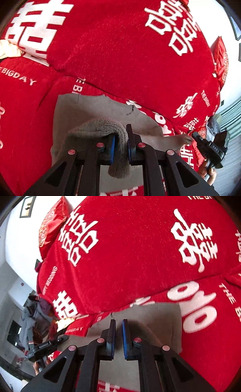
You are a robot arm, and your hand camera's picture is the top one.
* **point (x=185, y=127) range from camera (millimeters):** 667
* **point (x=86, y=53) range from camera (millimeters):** 249
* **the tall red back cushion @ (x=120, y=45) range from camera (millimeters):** 248
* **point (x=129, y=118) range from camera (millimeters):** 353
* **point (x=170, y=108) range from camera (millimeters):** 448
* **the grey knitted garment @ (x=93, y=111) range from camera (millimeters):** 273
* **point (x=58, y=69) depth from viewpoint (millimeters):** 282
